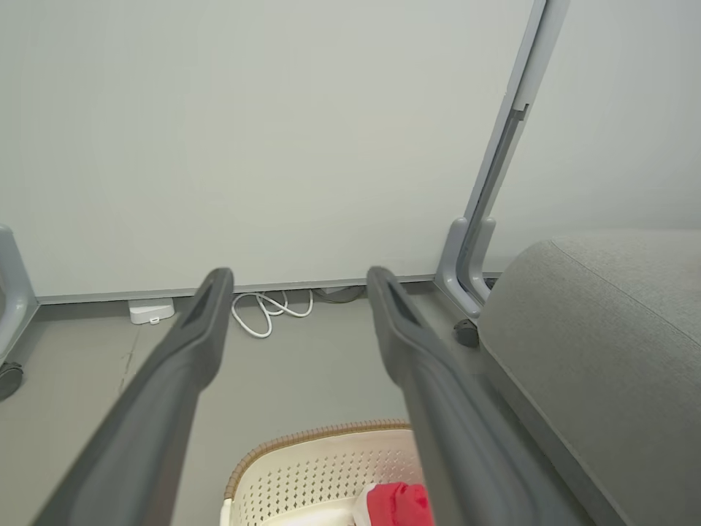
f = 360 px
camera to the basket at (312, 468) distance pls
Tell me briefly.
It's roughly 0.461 metres from the lens.

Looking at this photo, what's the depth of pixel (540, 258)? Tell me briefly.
I'd say 0.602 metres.

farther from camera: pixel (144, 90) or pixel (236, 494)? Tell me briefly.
Looks like pixel (144, 90).

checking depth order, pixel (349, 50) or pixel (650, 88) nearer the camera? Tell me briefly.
Pixel (349, 50).

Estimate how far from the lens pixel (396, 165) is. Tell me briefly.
0.746 metres.

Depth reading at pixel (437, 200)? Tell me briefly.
0.828 metres or so.

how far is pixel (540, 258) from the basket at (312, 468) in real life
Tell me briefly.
About 0.469 metres apart.

